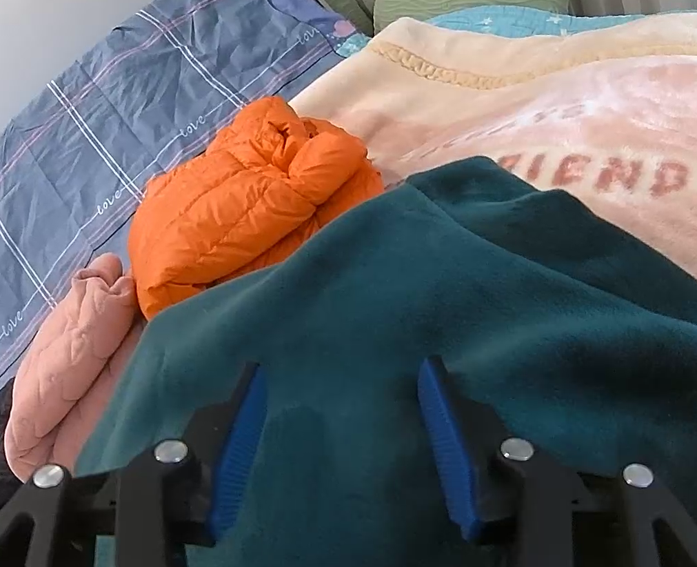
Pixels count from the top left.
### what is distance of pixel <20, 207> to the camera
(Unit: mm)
733 mm

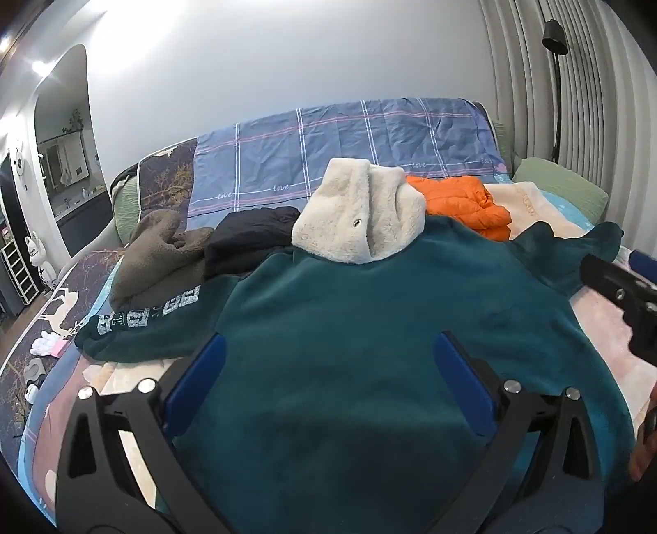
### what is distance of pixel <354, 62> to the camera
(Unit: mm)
1008 mm

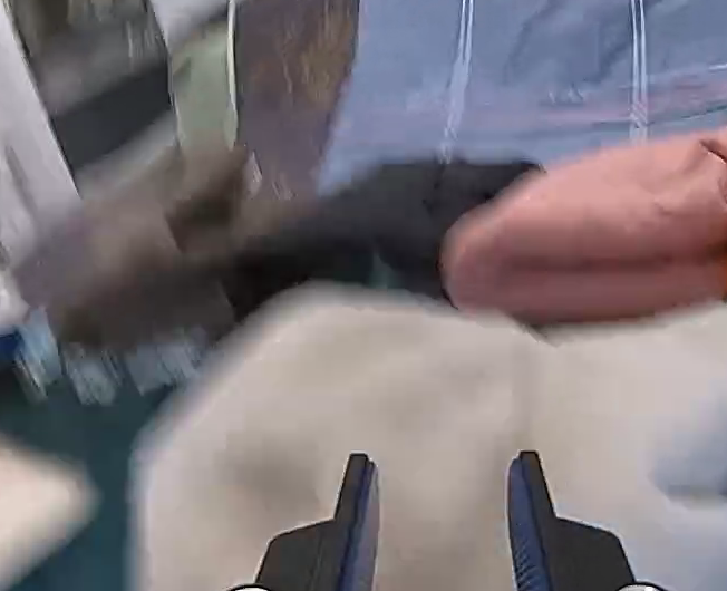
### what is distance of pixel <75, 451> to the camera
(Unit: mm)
535 mm

